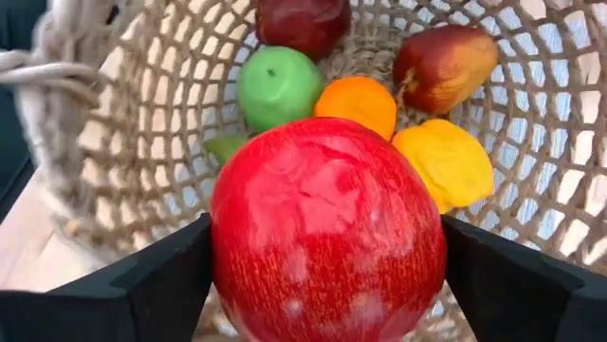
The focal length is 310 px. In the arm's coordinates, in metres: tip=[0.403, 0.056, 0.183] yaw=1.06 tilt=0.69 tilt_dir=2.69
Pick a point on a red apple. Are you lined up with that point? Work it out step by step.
Red apple: at (326, 228)
Where the gripper would land if lowered vertically: (330, 225)
Error right in the image ≈ -0.002 m
Error up in the image ≈ -0.006 m
Image right, in the arm's axes = (cos(yaw), sin(yaw)) = (cos(1.06), sin(1.06)) = (0.489, 0.872)
Image up, in the arm's axes = (-sin(yaw), cos(yaw)) = (-0.872, 0.489)
Move = error right × image right + error up × image up = -0.002 × (0.489, 0.872) + (-0.006) × (-0.872, 0.489) = (0.004, -0.005) m
Target = tip + move = (0.403, 0.056) + (0.004, -0.005) = (0.407, 0.051) m
Length of the move = √(0.004² + (-0.005)²) = 0.006 m
Lined up (within 0.02 m)? 0.006 < 0.02, so yes
